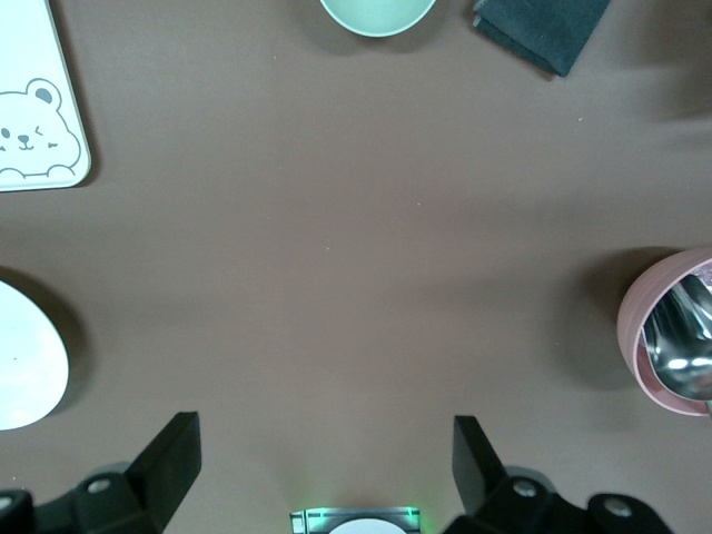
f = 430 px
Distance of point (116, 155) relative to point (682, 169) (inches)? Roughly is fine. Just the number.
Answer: 25
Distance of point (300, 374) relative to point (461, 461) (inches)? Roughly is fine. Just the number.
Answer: 18
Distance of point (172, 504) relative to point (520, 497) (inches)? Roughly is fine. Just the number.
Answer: 4
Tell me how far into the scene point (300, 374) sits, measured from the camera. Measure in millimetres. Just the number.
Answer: 560
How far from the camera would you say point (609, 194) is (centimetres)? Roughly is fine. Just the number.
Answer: 49
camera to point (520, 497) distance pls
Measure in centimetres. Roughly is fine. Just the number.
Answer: 10
